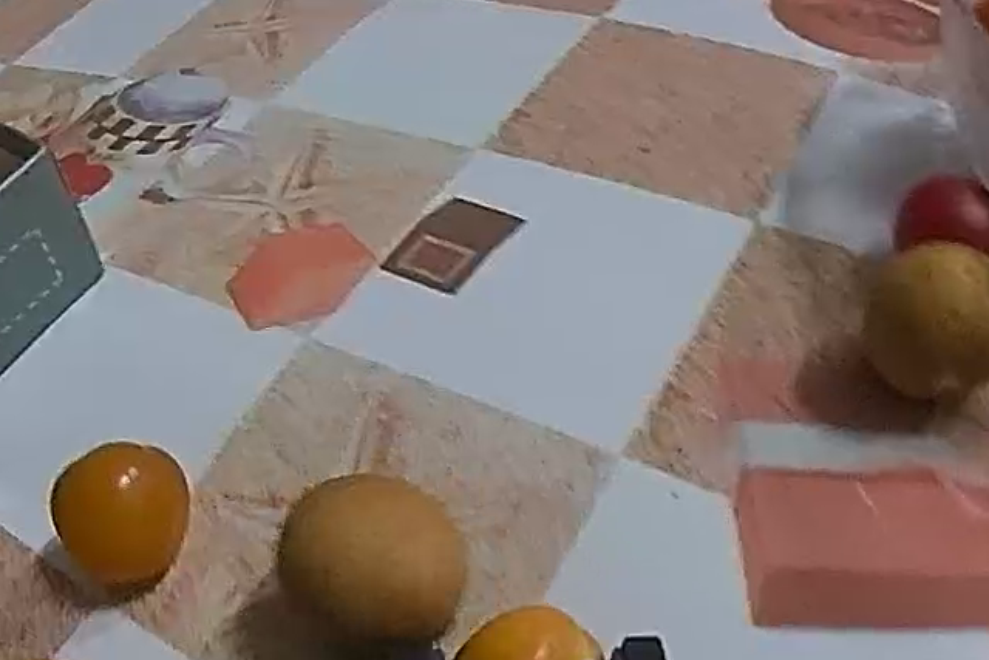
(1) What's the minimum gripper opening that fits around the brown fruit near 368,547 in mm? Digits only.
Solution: 26
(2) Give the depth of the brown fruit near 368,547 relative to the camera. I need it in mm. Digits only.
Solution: 125
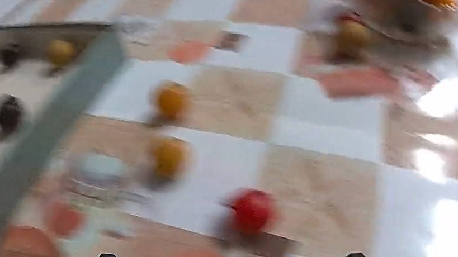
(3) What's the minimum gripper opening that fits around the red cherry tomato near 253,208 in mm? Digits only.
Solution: 18
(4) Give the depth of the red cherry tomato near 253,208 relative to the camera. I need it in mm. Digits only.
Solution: 154
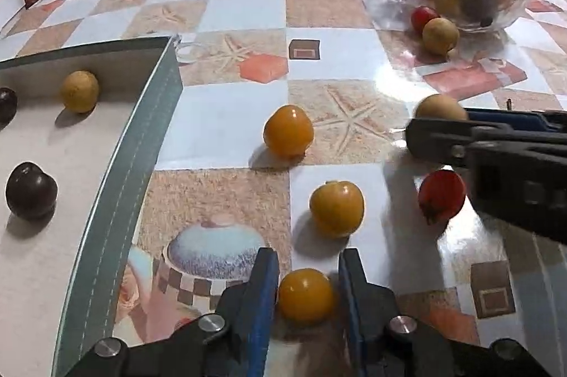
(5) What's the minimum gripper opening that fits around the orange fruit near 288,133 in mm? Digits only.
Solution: 22
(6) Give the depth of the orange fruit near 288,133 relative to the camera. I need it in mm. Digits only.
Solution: 149
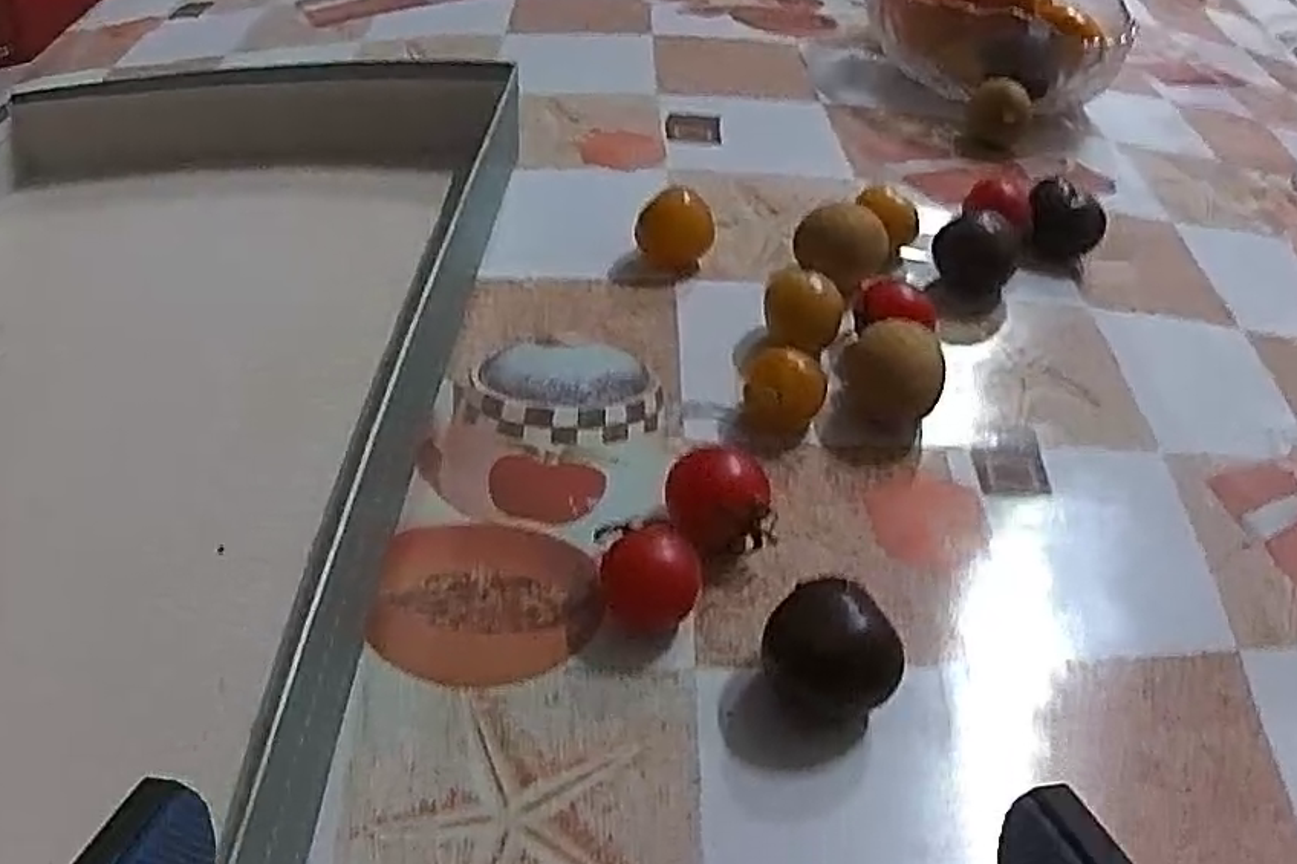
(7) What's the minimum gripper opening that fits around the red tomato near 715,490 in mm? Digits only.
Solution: 22
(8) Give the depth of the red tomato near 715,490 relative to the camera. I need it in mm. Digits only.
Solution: 191
